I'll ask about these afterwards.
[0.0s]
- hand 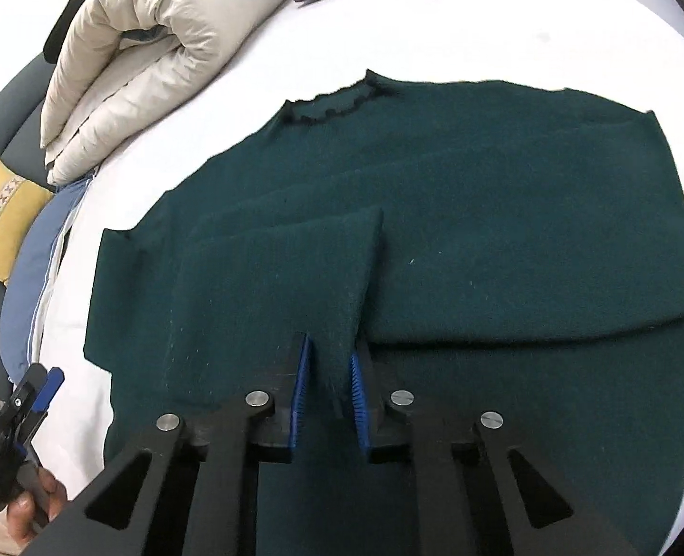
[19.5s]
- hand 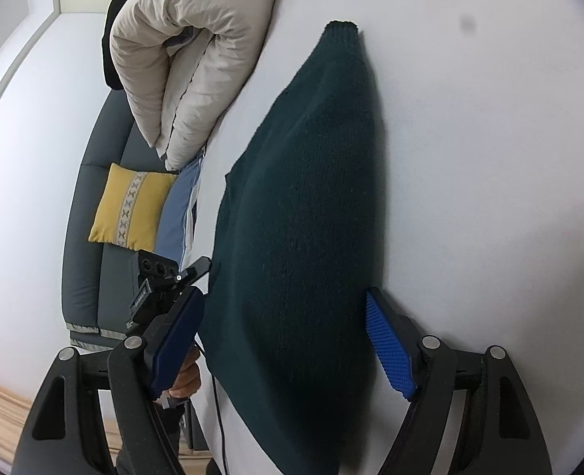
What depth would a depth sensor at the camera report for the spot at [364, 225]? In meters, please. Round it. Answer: 0.12 m
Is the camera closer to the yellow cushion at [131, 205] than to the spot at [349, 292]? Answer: no
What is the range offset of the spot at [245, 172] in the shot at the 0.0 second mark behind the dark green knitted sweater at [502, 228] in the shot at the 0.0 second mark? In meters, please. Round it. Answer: 0.08 m
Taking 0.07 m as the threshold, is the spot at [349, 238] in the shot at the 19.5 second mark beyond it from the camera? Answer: yes
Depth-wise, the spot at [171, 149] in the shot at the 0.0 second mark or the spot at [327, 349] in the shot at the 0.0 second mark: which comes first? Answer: the spot at [327, 349] in the shot at the 0.0 second mark
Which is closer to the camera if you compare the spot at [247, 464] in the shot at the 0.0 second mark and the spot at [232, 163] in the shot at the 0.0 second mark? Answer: the spot at [247, 464] in the shot at the 0.0 second mark
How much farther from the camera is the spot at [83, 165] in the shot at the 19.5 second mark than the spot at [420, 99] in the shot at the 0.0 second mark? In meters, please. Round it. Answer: 0.95 m
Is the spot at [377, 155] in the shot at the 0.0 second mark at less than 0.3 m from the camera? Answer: yes
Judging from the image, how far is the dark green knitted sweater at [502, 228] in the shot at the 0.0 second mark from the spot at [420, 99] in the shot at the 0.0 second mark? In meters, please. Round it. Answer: 0.10 m
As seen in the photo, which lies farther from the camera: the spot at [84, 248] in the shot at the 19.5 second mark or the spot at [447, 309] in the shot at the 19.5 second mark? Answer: the spot at [84, 248] in the shot at the 19.5 second mark
